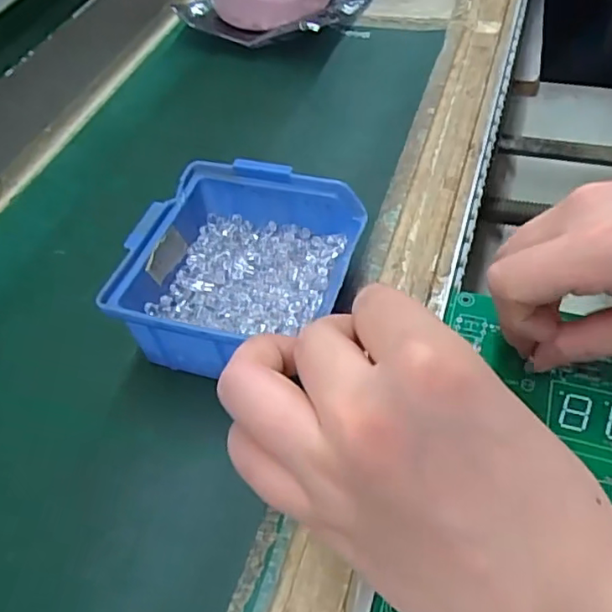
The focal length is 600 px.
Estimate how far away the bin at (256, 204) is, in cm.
29.0
